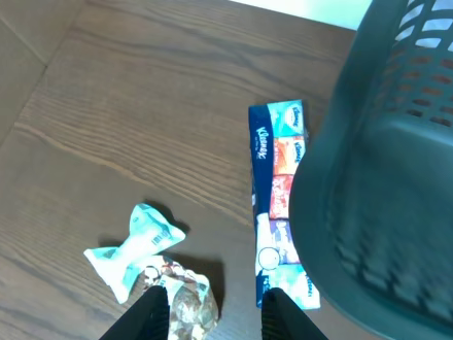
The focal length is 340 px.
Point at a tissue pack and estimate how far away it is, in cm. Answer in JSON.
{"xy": [280, 206], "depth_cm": 41.3}
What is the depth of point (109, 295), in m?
0.478
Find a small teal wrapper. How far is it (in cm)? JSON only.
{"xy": [136, 247], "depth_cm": 44.7}
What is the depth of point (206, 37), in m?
0.570
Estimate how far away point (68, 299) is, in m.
0.486
